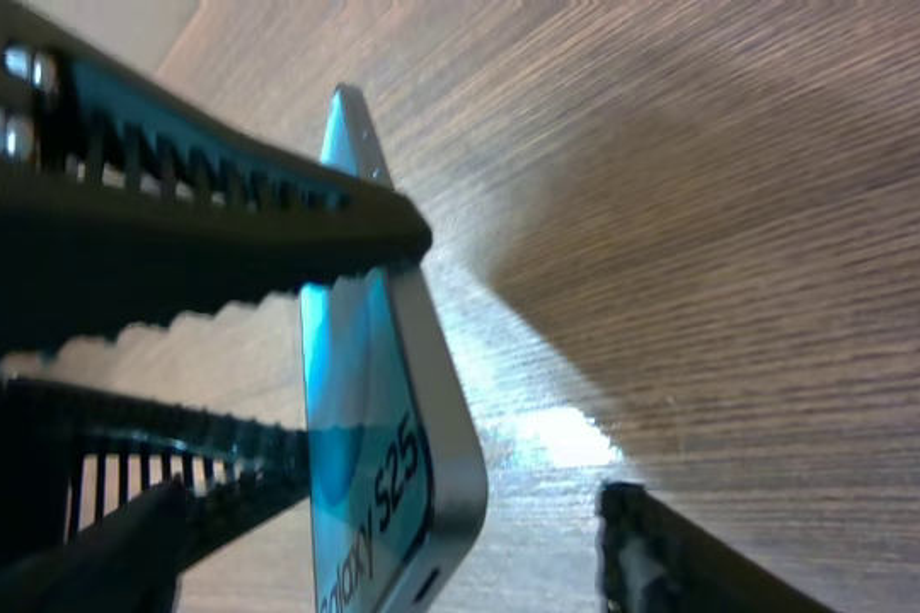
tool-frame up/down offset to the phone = 0.6in up.
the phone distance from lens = 3.0in.
